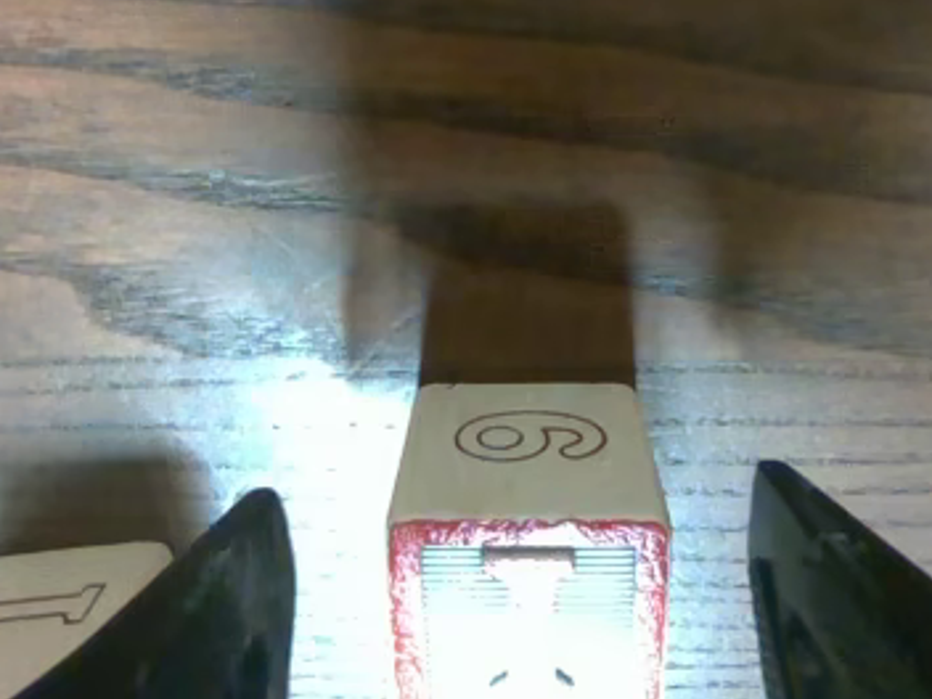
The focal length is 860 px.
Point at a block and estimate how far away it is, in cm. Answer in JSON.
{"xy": [525, 512], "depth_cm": 8.9}
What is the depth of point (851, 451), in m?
0.119
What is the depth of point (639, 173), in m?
0.108
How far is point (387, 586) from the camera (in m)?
0.092
